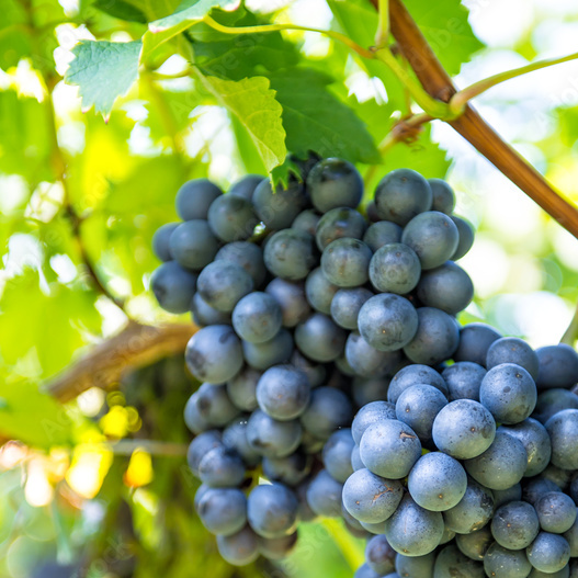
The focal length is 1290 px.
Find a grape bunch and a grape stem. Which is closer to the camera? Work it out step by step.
Grape bunch: pixel (303, 331), depth ≈ 39.3 cm
Grape stem: pixel (291, 25), depth ≈ 35.4 cm
Compare the depths: 35.4 < 39.3
Answer: grape stem
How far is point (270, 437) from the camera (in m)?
0.394
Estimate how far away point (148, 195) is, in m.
0.544
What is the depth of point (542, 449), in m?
0.354
